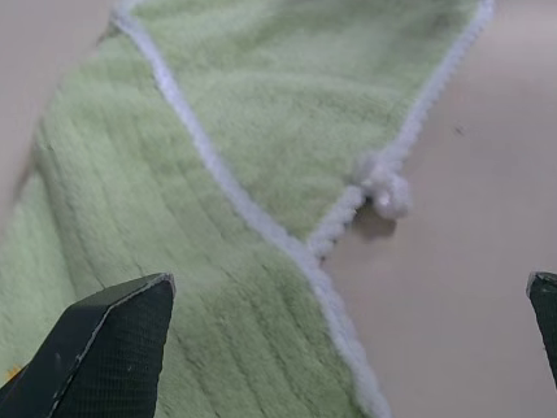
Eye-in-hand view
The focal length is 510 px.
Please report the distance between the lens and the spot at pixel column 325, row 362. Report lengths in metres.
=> 0.154
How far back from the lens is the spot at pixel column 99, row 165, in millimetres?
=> 237
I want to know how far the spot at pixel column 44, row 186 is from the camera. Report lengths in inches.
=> 9.2
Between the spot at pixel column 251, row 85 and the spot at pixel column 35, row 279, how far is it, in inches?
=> 5.7
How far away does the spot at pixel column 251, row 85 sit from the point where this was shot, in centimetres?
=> 27.4
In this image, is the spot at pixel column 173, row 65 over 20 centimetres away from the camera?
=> Yes
